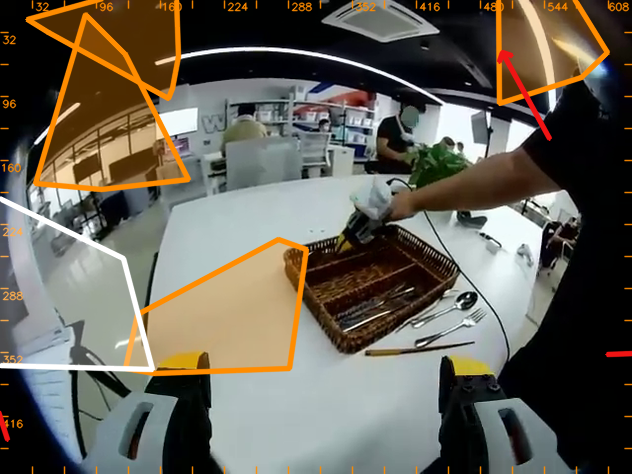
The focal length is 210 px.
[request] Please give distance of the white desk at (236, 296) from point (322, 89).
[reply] 5.182 m
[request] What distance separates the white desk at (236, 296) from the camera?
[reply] 0.393 m
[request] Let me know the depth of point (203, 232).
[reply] 0.597 m
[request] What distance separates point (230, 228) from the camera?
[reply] 0.622 m
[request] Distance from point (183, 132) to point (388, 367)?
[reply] 2.989 m
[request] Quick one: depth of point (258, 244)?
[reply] 0.555 m
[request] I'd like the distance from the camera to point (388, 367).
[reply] 0.291 m
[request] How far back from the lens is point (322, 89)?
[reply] 3.705 m
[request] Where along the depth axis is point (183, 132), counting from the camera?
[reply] 1.795 m
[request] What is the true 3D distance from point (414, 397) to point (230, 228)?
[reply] 0.660 m
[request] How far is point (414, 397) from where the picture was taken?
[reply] 0.246 m
